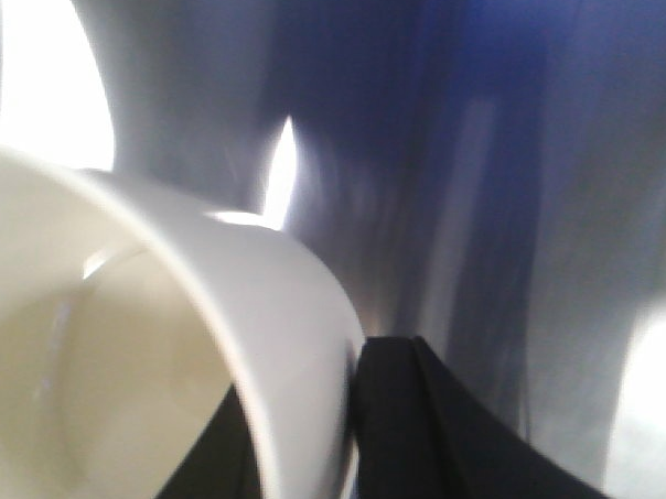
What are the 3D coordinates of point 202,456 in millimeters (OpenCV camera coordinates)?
(-18, 28, 76)

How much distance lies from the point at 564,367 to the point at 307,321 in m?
0.188

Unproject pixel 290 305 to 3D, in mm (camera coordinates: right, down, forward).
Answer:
(-7, 9, 88)

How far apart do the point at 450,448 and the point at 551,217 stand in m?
0.202

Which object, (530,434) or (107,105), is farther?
(107,105)

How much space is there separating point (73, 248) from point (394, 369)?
0.302 ft

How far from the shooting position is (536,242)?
9.90 inches

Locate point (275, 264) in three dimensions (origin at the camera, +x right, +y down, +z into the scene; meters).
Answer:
(-0.010, 0.003, 0.097)

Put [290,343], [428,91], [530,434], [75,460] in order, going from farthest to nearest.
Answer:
[428,91]
[530,434]
[75,460]
[290,343]

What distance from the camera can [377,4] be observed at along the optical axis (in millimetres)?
288

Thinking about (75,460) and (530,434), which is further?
(530,434)

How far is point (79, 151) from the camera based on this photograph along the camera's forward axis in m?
0.287

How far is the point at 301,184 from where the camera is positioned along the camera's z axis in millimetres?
271

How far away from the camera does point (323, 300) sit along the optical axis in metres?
0.104

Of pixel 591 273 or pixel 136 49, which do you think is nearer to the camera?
pixel 591 273

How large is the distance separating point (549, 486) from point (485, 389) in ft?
0.611

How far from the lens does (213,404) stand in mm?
162

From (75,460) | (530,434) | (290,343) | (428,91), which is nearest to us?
(290,343)

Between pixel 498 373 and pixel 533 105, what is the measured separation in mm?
129

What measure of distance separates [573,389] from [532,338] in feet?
0.087

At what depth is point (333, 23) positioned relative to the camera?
288mm

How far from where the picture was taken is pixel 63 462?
0.162 m

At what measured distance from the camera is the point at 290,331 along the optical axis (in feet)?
0.270
